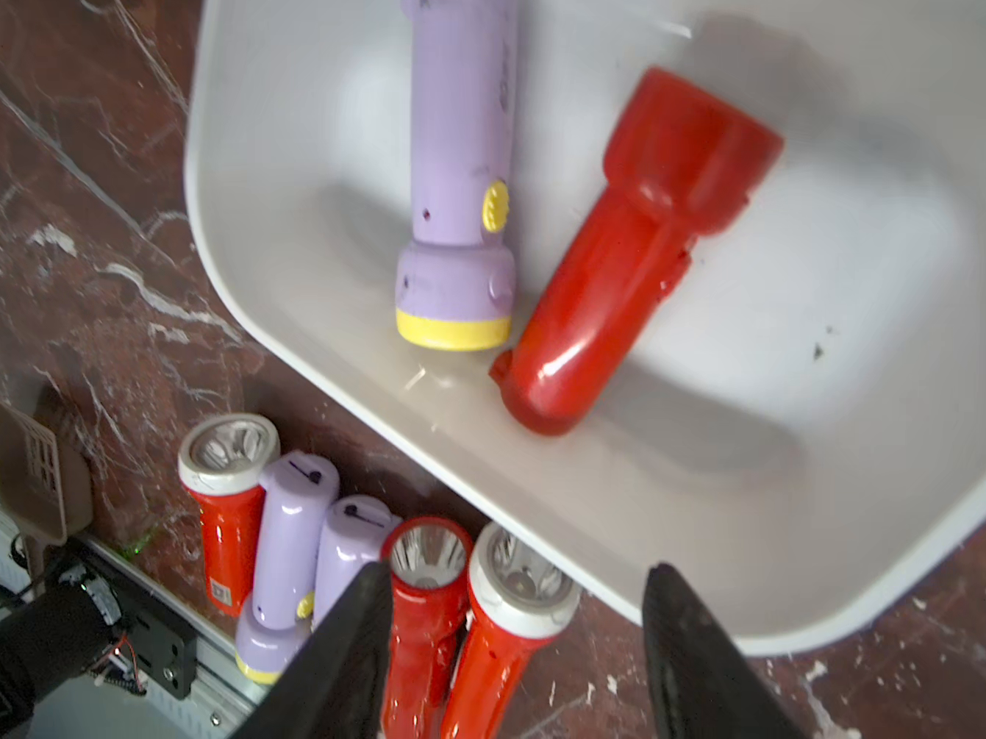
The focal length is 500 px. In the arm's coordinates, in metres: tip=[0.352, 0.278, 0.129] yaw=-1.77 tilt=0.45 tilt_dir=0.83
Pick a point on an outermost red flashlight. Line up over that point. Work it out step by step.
Outermost red flashlight: pixel (429, 544)
Where the gripper would land: (627, 366)
Error right in the picture ~ -0.086 m
Error up in the picture ~ -0.093 m
Picture right, in the arm's axes = (cos(yaw), sin(yaw)) = (cos(-1.77), sin(-1.77)) = (-0.198, -0.980)
Picture up, in the arm's axes = (-sin(yaw), cos(yaw)) = (0.980, -0.198)
Move = error right * picture right + error up * picture up = -0.086 * (-0.198, -0.980) + (-0.093) * (0.980, -0.198) = (-0.074, 0.103) m
New position = tip + move = (0.352, 0.278) + (-0.074, 0.103) = (0.278, 0.381) m
Length of the move = sqrt((-0.074)**2 + 0.103**2) = 0.127 m
Lined up to begin with (within 0.02 m)? 0.127 >= 0.02, so no
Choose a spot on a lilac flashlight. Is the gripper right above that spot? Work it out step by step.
Lilac flashlight: pixel (458, 1)
Where the gripper would land: (627, 366)
Error right in the picture ~ -0.053 m
Error up in the picture ~ 0.120 m
Picture right, in the arm's axes = (cos(yaw), sin(yaw)) = (cos(-1.77), sin(-1.77)) = (-0.198, -0.980)
Picture up, in the arm's axes = (-sin(yaw), cos(yaw)) = (0.980, -0.198)
Move = error right * picture right + error up * picture up = -0.053 * (-0.198, -0.980) + 0.120 * (0.980, -0.198) = (0.128, 0.028) m
New position = tip + move = (0.352, 0.278) + (0.128, 0.028) = (0.480, 0.306) m
Length of the move = sqrt(0.128**2 + 0.028**2) = 0.131 m
Lined up (within 0.02 m)? 0.131 >= 0.02, so no
